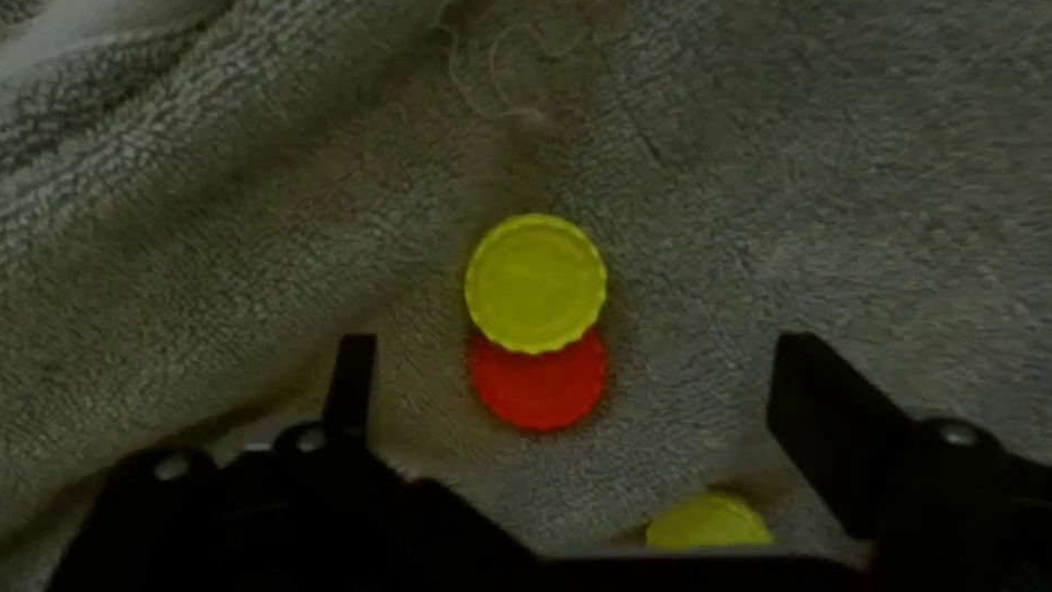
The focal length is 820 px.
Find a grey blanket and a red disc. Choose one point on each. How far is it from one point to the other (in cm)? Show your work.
Grey blanket: at (127, 143), depth ≈ 15.0 cm
Red disc: at (538, 388), depth ≈ 18.1 cm
Gap in the image plane ≈ 9.4 cm
Depth gap = 18.1 - 15.0 = 3.1 cm
Distance = sqrt(gap in the image plane^2 + depth gap^2) = sqrt(9.4^2 + 3.1^2) = 9.9 cm
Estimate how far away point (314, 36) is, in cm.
14.6
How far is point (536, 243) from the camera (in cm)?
17.2
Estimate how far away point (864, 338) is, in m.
0.17
